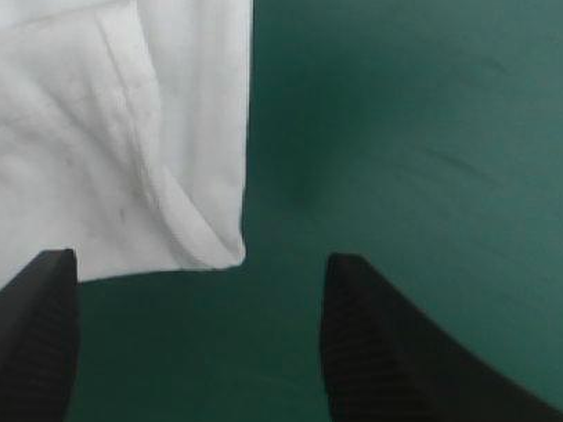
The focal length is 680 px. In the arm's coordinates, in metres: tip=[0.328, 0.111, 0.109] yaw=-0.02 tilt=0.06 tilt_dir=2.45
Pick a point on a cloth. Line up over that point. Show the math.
Cloth: pixel (2, 8)
Spot straight below the gripper: (204, 228)
Offset right in the picture ~ -0.042 m
Offset up in the picture ~ 0.046 m
Picture right, in the arm's axes = (cos(yaw), sin(yaw)) = (cos(-0.02), sin(-0.02)) = (1.000, -0.020)
Picture up, in the arm's axes = (-sin(yaw), cos(yaw)) = (0.020, 1.000)
Move = offset right * picture right + offset up * picture up = -0.042 * (1.000, -0.020) + 0.046 * (0.020, 1.000) = (-0.041, 0.047) m
New position = tip + move = (0.328, 0.111) + (-0.041, 0.047) = (0.287, 0.158) m
Distance to move = sqrt((-0.041)**2 + 0.047**2) = 0.062 m
Lined up already (within 0.02 m)? 0.062 >= 0.02, so no
